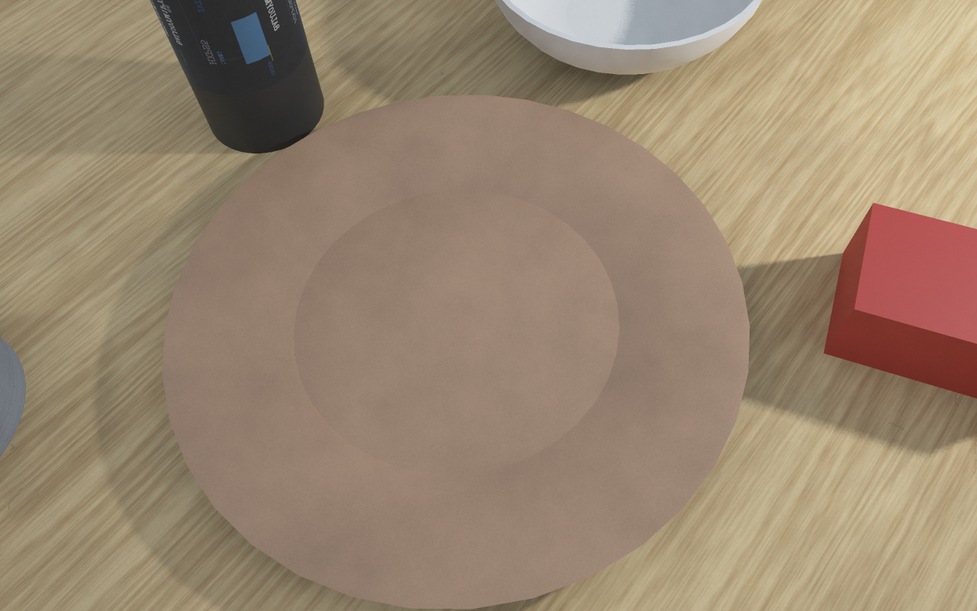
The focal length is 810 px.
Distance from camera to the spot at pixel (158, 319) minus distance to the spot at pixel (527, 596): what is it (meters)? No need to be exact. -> approximately 0.08 m
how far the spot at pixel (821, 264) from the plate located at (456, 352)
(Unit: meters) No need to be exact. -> approximately 0.17 m
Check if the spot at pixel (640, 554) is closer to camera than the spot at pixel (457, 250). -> yes
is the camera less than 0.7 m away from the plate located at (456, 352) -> yes
